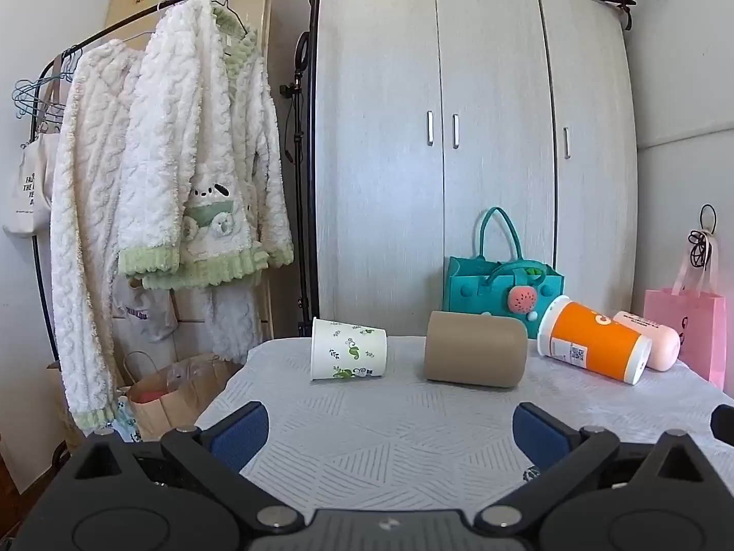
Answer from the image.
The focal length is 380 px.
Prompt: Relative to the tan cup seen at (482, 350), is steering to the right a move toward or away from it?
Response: toward

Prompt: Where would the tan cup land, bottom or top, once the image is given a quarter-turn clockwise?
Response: bottom

